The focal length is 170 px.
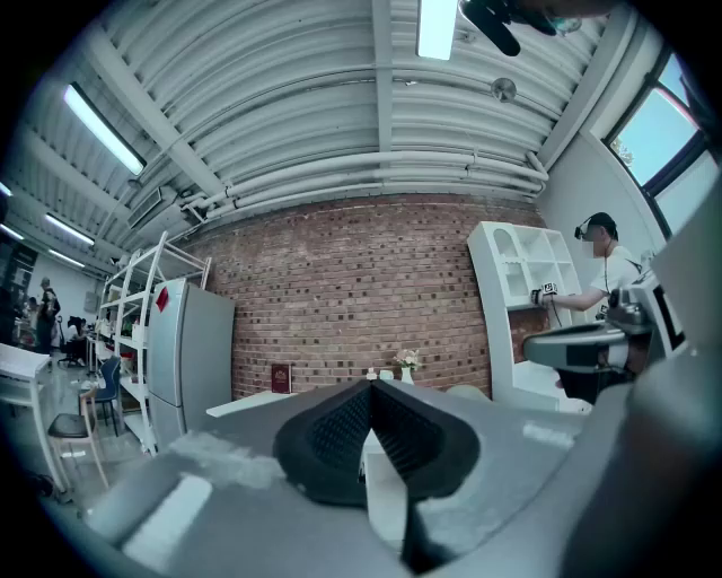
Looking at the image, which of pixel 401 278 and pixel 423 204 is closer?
pixel 401 278

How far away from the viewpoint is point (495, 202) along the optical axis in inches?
56.71

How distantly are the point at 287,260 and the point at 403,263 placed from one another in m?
1.020

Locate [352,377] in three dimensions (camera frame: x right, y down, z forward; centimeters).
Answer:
(-8.9, 60.9, 113.6)

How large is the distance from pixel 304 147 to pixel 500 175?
1.957 meters

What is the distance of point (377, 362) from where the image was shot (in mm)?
1149

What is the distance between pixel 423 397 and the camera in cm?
8.1

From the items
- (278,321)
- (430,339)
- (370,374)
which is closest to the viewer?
(370,374)

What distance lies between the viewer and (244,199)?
4.537 feet

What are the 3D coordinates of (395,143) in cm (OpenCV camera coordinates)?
(28.3, -138.2, 127.1)

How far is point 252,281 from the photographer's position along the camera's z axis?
4.668ft

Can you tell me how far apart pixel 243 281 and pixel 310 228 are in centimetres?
83.4

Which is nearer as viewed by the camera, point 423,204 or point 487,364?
point 487,364

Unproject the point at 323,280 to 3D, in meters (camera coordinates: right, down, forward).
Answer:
(-0.339, -0.096, 1.355)

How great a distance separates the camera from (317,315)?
128.2cm

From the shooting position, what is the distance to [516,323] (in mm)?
1070

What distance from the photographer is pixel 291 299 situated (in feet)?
4.386

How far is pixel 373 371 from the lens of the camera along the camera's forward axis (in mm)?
1132

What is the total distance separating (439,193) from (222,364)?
2.509 meters

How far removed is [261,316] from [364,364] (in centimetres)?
95.5

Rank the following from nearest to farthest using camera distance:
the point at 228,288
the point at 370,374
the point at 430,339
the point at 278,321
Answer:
the point at 370,374 < the point at 430,339 < the point at 278,321 < the point at 228,288

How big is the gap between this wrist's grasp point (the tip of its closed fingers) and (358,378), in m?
1.168

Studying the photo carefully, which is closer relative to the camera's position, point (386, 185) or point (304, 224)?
point (386, 185)

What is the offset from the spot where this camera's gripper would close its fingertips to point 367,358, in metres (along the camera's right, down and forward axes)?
(0.008, 0.418, 1.053)

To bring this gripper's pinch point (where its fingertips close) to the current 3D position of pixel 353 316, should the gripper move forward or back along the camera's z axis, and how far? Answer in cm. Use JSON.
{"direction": "forward", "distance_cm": 114.3}

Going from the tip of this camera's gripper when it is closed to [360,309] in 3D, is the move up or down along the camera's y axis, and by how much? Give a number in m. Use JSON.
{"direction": "down", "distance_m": 0.078}

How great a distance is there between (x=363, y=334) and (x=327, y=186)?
135.0 centimetres
